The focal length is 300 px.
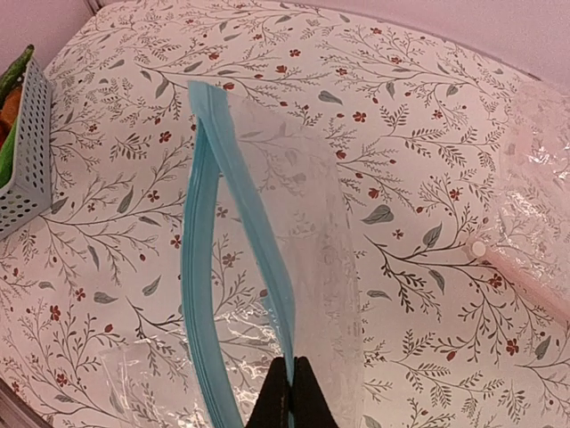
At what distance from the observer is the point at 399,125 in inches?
13.26

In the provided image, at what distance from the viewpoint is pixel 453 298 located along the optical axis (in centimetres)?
26.1

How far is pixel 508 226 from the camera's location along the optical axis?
285mm

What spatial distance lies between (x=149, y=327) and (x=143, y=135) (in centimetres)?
22.9

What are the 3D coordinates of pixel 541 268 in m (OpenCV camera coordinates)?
(0.300, 0.066, 0.264)

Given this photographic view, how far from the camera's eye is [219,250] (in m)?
0.29

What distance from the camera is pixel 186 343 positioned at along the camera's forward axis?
25.6 cm

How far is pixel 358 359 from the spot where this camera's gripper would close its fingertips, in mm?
183

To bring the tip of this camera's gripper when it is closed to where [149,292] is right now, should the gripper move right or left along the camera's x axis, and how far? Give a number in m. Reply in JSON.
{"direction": "left", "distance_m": 0.137}

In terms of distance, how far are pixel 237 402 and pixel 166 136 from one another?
0.30 meters

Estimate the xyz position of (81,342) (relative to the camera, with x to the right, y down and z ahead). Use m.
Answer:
(-0.219, 0.139, 0.254)

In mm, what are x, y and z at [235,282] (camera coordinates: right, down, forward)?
(-47, 65, 277)

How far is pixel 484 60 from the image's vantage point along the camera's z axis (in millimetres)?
389

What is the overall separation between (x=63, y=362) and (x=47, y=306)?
6.9cm

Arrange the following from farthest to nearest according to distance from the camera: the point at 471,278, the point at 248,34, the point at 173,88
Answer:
1. the point at 248,34
2. the point at 173,88
3. the point at 471,278

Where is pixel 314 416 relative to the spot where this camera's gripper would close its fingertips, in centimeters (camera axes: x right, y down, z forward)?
(0.5, -0.5, -3.4)

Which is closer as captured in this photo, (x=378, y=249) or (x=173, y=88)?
(x=378, y=249)

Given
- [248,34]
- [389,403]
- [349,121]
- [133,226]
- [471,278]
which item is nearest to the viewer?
[389,403]

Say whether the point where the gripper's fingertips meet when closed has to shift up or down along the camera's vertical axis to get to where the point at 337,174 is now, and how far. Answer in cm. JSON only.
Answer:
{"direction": "up", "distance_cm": 9.2}

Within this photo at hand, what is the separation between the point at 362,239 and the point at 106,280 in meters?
0.27

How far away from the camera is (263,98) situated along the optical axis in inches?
14.06

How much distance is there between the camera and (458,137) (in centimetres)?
33.0

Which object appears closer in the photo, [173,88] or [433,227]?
[433,227]

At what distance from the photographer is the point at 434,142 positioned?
1.075ft

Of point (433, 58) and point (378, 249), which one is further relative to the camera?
point (433, 58)

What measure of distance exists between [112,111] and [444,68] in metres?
0.49

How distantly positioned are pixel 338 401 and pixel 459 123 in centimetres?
35.0
